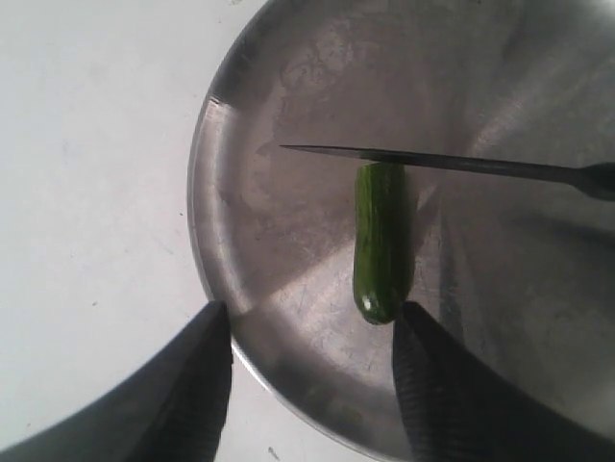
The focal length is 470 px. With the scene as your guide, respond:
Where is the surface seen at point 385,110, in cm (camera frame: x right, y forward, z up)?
(4.1, 24.4, 5.1)

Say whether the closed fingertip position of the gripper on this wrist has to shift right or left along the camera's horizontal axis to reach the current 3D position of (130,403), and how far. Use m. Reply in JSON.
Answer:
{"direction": "left", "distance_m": 0.029}

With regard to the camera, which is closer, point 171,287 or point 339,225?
point 339,225

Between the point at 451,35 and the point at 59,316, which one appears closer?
the point at 451,35

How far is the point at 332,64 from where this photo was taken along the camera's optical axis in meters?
0.26

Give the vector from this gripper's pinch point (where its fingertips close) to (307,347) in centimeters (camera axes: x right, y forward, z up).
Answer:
(-0.1, 11.6, -3.7)

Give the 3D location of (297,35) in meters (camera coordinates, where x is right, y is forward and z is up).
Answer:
(-0.005, 0.258, 0.094)

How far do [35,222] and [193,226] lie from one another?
11.5 centimetres

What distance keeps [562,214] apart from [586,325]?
4.9 centimetres

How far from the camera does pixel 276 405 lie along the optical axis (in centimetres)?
23.7

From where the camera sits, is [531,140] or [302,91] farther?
[302,91]

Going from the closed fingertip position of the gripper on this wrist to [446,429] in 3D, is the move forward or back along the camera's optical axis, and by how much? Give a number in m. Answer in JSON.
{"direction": "back", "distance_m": 0.040}

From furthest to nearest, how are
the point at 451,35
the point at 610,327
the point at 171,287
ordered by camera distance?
1. the point at 171,287
2. the point at 451,35
3. the point at 610,327

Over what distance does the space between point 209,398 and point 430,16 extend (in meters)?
0.22

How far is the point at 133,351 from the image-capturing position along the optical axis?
0.26 meters

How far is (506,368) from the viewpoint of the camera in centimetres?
21.3

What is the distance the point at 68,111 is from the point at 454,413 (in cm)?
29.8

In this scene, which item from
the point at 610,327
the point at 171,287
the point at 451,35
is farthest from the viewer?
the point at 171,287

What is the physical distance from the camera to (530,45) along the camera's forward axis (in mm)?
230

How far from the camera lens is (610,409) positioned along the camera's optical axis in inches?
7.65

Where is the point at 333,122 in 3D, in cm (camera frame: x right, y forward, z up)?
(1.5, 25.0, 4.6)

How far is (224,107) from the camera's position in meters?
0.26

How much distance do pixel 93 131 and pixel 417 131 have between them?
19.4 centimetres

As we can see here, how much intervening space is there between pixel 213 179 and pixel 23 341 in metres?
0.15

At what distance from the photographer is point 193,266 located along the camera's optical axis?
0.856 feet

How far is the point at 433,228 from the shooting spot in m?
0.23

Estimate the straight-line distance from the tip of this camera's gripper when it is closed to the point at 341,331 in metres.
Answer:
0.12
